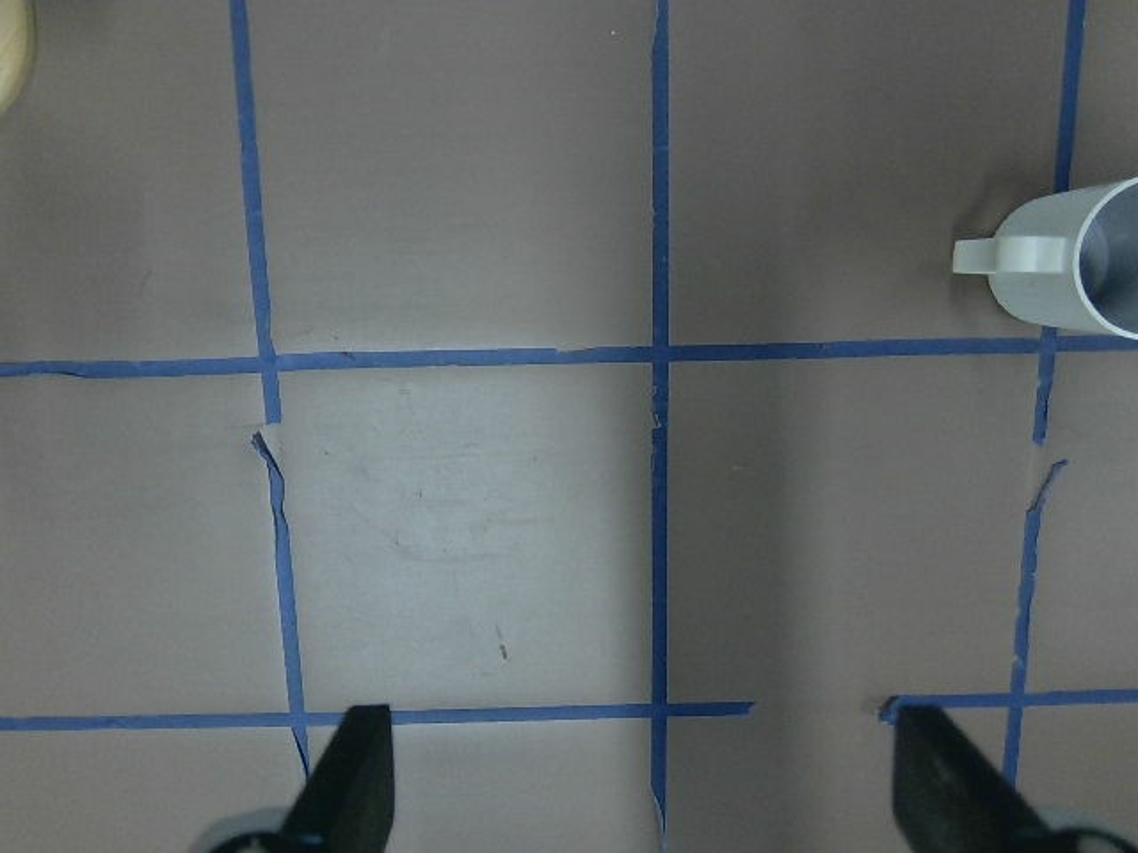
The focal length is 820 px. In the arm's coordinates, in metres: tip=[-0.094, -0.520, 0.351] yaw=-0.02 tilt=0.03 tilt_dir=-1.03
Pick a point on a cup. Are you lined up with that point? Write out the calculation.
Cup: pixel (1060, 258)
Going straight down, the gripper lands at: (587, 440)
Error right in the image ≈ 0.238 m
Error up in the image ≈ 0.102 m
Image right, in the arm's axes = (cos(yaw), sin(yaw)) = (cos(-0.02), sin(-0.02)) = (1.000, -0.020)
Image up, in the arm's axes = (-sin(yaw), cos(yaw)) = (0.020, 1.000)
Move = error right · image right + error up · image up = 0.238 · (1.000, -0.020) + 0.102 · (0.020, 1.000) = (0.240, 0.097) m
Goal = tip + move = (-0.094, -0.520) + (0.240, 0.097) = (0.146, -0.423) m
Distance to move = √(0.240² + 0.097²) = 0.259 m
Lined up (within 0.02 m)? 0.259 ≥ 0.02, so no
